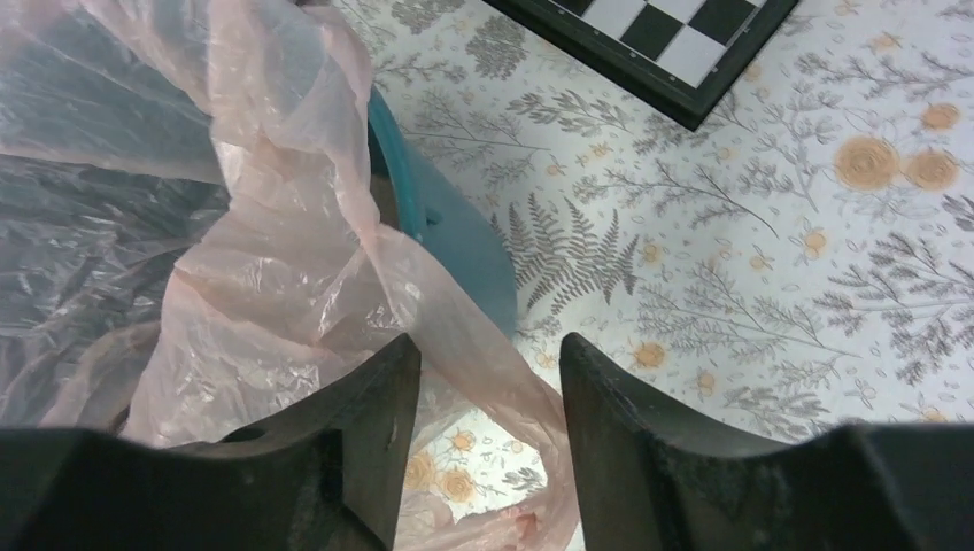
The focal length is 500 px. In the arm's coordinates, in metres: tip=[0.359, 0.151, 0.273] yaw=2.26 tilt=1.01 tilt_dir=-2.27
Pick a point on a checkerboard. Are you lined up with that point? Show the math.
Checkerboard: at (674, 48)
Spot straight below the gripper: (489, 342)
Offset right in the picture: about 0.075 m
Offset up in the picture: about 0.215 m
Picture right, in the arm's axes = (cos(yaw), sin(yaw)) = (cos(2.26), sin(2.26)) = (-0.636, 0.772)
Picture up, in the arm's axes = (-sin(yaw), cos(yaw)) = (-0.772, -0.636)
Move = offset right * picture right + offset up * picture up = 0.075 * (-0.636, 0.772) + 0.215 * (-0.772, -0.636) = (-0.214, -0.079) m
New position = tip + move = (0.359, 0.151) + (-0.214, -0.079) = (0.145, 0.072) m
Distance to move = sqrt((-0.214)^2 + (-0.079)^2) = 0.228 m
Lined up (within 0.02 m)? 0.228 >= 0.02, so no
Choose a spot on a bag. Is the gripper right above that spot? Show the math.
Bag: at (302, 284)
Spot straight below the gripper: (489, 342)
Offset right in the picture: about -0.062 m
Offset up in the picture: about 0.019 m
Picture right, in the arm's axes = (cos(yaw), sin(yaw)) = (cos(2.26), sin(2.26)) = (-0.636, 0.772)
Picture up, in the arm's axes = (-sin(yaw), cos(yaw)) = (-0.772, -0.636)
Move = offset right * picture right + offset up * picture up = -0.062 * (-0.636, 0.772) + 0.019 * (-0.772, -0.636) = (0.025, -0.060) m
New position = tip + move = (0.359, 0.151) + (0.025, -0.060) = (0.384, 0.091) m
Distance to move = sqrt(0.025^2 + (-0.060)^2) = 0.065 m
Lined up (within 0.02 m)? 0.065 >= 0.02, so no
